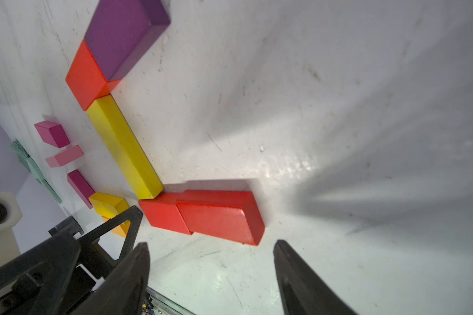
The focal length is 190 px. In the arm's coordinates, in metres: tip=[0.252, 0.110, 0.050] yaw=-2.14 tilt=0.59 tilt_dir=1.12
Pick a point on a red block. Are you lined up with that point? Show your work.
Red block: pixel (221, 214)
Going straight down, the gripper lands at: (233, 217)
Gap right in the picture ≈ -0.008 m
Gap up in the picture ≈ -0.003 m
Picture right, in the arm's axes = (cos(yaw), sin(yaw)) = (cos(-2.14), sin(-2.14)) = (-0.539, -0.842)
Picture up, in the arm's axes = (-sin(yaw), cos(yaw)) = (0.842, -0.539)
Move = gap right · picture right + gap up · picture up = -0.008 · (-0.539, -0.842) + (-0.003) · (0.842, -0.539) = (0.002, 0.008) m
Goal = tip + move = (0.252, 0.110) + (0.002, 0.008) = (0.254, 0.118) m
Length of the move = √(0.002² + 0.008²) = 0.008 m
Lined up (within 0.02 m)? 0.008 < 0.02, so yes
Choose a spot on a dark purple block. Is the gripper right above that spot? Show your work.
Dark purple block: pixel (129, 21)
Going straight down, the gripper lands at: (233, 217)
Gap right in the picture ≈ -0.062 m
Gap up in the picture ≈ 0.095 m
Picture right, in the arm's axes = (cos(yaw), sin(yaw)) = (cos(-2.14), sin(-2.14)) = (-0.539, -0.842)
Picture up, in the arm's axes = (-sin(yaw), cos(yaw)) = (0.842, -0.539)
Move = gap right · picture right + gap up · picture up = -0.062 · (-0.539, -0.842) + 0.095 · (0.842, -0.539) = (0.113, 0.001) m
Goal = tip + move = (0.252, 0.110) + (0.113, 0.001) = (0.365, 0.111) m
Length of the move = √(0.113² + 0.001²) = 0.113 m
Lined up (within 0.02 m)? 0.113 ≥ 0.02, so no
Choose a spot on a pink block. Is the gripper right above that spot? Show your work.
Pink block: pixel (50, 130)
Going straight down, the gripper lands at: (233, 217)
Gap right in the picture ≈ -0.271 m
Gap up in the picture ≈ -0.017 m (measured in the arm's xy plane; from this camera angle, the point appears above the landing spot)
Picture right, in the arm's axes = (cos(yaw), sin(yaw)) = (cos(-2.14), sin(-2.14)) = (-0.539, -0.842)
Picture up, in the arm's axes = (-sin(yaw), cos(yaw)) = (0.842, -0.539)
Move = gap right · picture right + gap up · picture up = -0.271 · (-0.539, -0.842) + (-0.017) · (0.842, -0.539) = (0.132, 0.237) m
Goal = tip + move = (0.252, 0.110) + (0.132, 0.237) = (0.384, 0.347) m
Length of the move = √(0.132² + 0.237²) = 0.271 m
Lined up (within 0.02 m)? 0.271 ≥ 0.02, so no
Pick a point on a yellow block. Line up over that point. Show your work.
Yellow block: pixel (109, 122)
Going straight down, the gripper lands at: (233, 217)
Gap right in the picture ≈ -0.113 m
Gap up in the picture ≈ 0.032 m
Picture right, in the arm's axes = (cos(yaw), sin(yaw)) = (cos(-2.14), sin(-2.14)) = (-0.539, -0.842)
Picture up, in the arm's axes = (-sin(yaw), cos(yaw)) = (0.842, -0.539)
Move = gap right · picture right + gap up · picture up = -0.113 · (-0.539, -0.842) + 0.032 · (0.842, -0.539) = (0.088, 0.078) m
Goal = tip + move = (0.252, 0.110) + (0.088, 0.078) = (0.340, 0.188) m
Length of the move = √(0.088² + 0.078²) = 0.118 m
Lined up to begin with (within 0.02 m)? 0.118 ≥ 0.02, so no
